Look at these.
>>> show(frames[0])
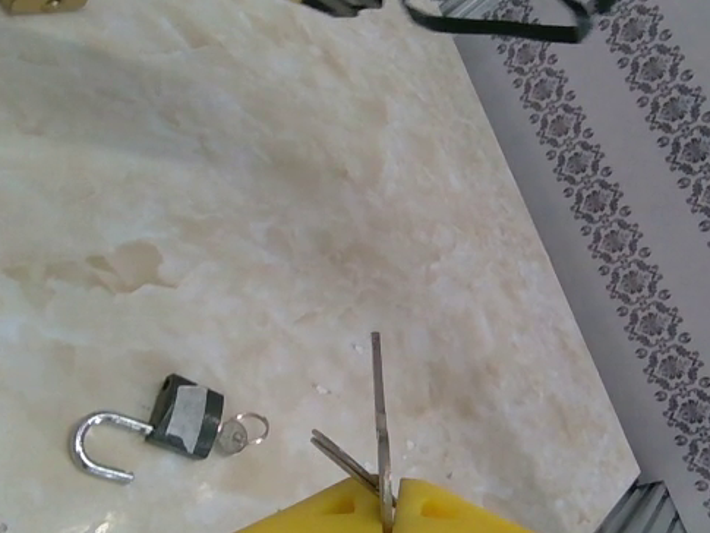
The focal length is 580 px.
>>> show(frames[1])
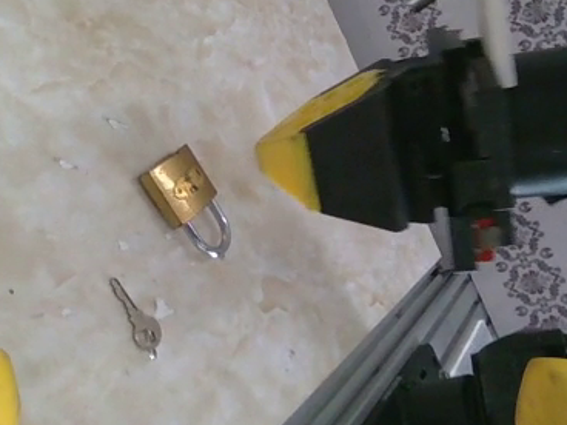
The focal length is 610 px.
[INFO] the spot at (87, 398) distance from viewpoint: 291 mm
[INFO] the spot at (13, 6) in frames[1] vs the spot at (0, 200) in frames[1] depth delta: 44 mm
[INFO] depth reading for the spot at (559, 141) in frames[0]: 800 mm
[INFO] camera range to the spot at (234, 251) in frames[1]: 421 mm
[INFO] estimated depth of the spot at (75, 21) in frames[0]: 333 mm
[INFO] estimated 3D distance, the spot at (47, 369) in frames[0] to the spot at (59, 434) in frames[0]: 27 mm
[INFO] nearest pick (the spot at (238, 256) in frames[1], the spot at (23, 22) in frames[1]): The spot at (23, 22) in frames[1]
